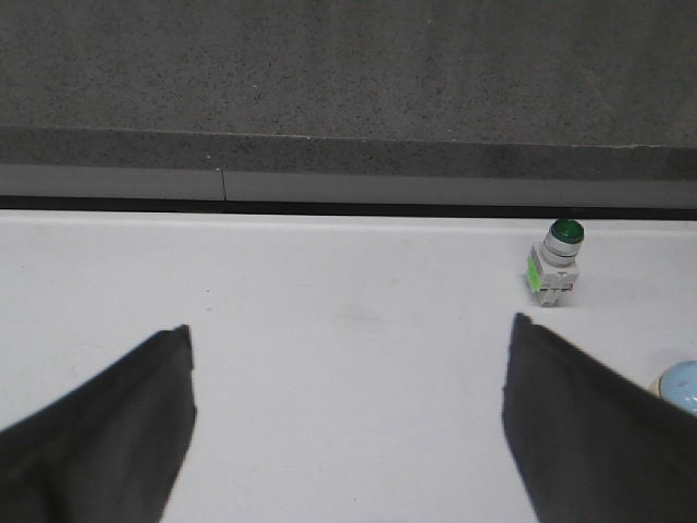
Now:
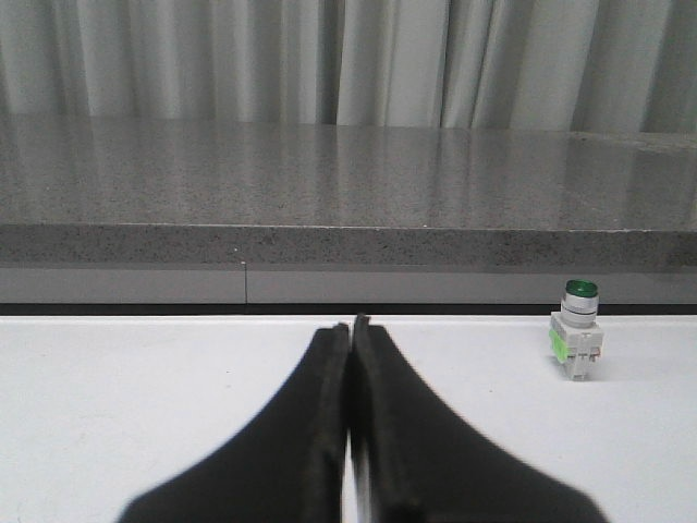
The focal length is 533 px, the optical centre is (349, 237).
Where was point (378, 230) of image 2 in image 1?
[364, 141]
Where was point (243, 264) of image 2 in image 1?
[218, 170]
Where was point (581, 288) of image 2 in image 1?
[566, 233]
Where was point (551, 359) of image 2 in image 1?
[525, 279]
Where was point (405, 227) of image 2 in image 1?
[394, 137]
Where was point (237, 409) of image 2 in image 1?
[218, 338]
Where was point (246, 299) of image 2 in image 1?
[224, 197]
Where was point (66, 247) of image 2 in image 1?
[24, 150]
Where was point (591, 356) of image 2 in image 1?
[563, 290]
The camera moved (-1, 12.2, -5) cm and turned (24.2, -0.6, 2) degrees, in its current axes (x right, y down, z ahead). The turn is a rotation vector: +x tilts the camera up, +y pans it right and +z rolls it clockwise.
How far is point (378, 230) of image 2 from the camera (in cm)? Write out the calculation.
Same point in image 1: (364, 141)
Lens distortion: small
Corrected for the turn = (364, 141) rotated by (-24.2, 0.6, -2) degrees = (371, 369)
Disparity in y = 369 − 230 = 139 px
Pixels from centre = 369 − 237 = 132 px
Depth = (focal length × move down − pixels from centre × move ahead) / disparity = (533 × 12.2 − 132 × (-5)) / 139 = (6502.6 − (-660)) / 139 = 7162.6 / 139 = 51.5 cm
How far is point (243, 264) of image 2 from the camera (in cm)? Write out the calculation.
Same point in image 1: (218, 170)
Lens distortion: small
Corrected for the turn = (218, 170) rotated by (-24.2, 0.6, -2) degrees = (221, 405)
Disparity in y = 405 − 264 = 141 px
Pixels from centre = 405 − 237 = 168 px
Depth = (focal length × move down − pixels from centre × move ahead) / disparity = (533 × 12.2 − 168 × (-5)) / 141 = (6502.6 − (-840)) / 141 = 7342.6 / 141 = 52.1 cm
